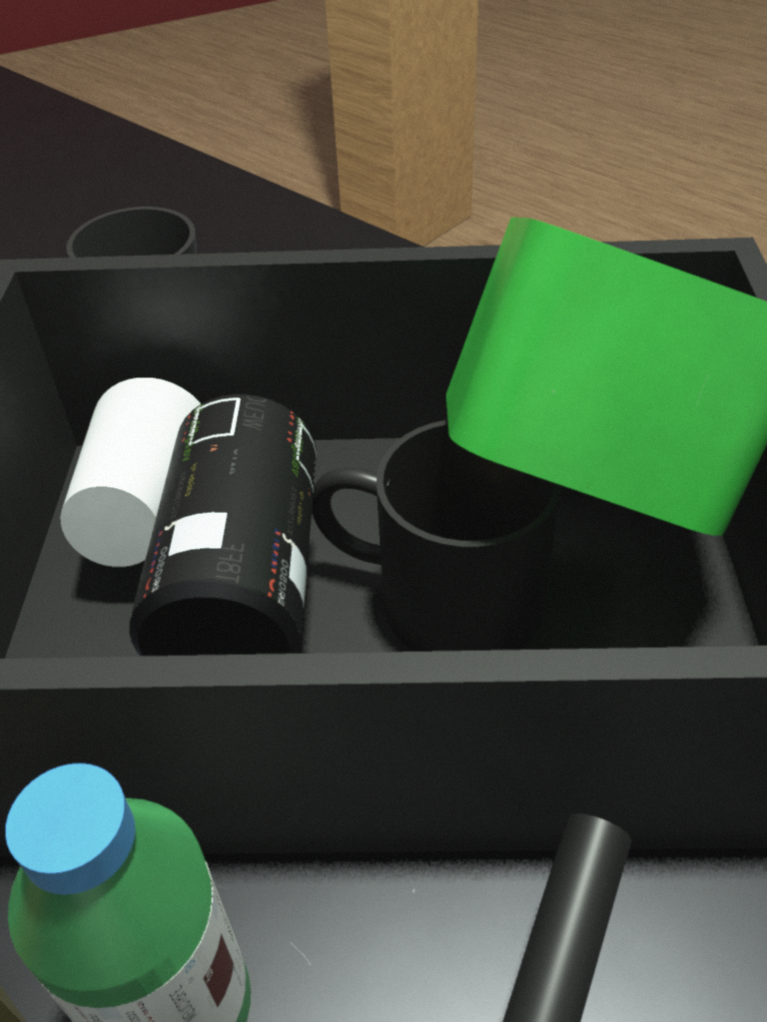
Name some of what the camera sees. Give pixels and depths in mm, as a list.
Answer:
- bottle (119, 906): 256 mm
- bin (614, 377): 347 mm

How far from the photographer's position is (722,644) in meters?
0.451

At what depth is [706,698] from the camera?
0.309 metres

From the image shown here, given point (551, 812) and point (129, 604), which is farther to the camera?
point (129, 604)

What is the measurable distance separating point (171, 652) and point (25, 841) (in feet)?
0.435

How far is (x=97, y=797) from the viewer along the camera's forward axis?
0.252m

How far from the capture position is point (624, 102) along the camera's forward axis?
2640 millimetres

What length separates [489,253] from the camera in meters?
0.478

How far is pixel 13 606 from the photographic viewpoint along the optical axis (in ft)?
1.549

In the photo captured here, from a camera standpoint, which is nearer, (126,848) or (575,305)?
(126,848)

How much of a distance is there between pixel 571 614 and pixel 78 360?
0.961 feet

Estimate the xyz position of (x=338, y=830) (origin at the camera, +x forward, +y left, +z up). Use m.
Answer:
(0.377, 0.018, -0.125)

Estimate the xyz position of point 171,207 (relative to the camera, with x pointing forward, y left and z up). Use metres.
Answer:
(0.768, 0.169, 0.242)

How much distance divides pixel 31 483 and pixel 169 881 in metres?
0.285

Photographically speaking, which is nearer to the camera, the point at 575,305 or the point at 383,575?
the point at 575,305

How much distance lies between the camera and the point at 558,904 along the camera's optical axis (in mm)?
305

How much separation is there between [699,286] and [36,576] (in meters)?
0.349

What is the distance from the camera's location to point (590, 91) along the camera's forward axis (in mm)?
2697
